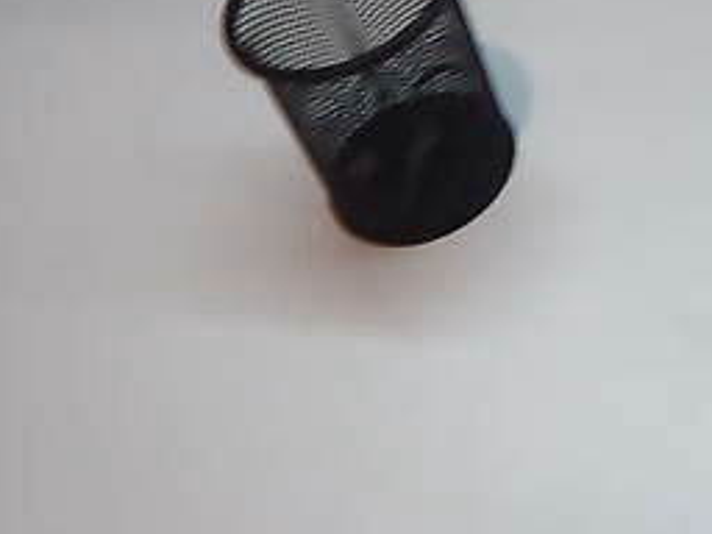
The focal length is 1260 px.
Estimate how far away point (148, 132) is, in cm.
60.3
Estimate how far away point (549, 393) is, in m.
0.455
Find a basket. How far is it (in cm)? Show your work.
Pixel: (376, 70)
Edge pixels: (292, 134), (468, 22)
Apparent size = sqrt((468 - 292)^2 + (134 - 22)^2) = 209 px
Real size ≈ 7.9 cm
Depth = focal length * real size / apparent size = 1260 * 7.9 / 209 = 47.6 cm
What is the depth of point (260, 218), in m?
0.548
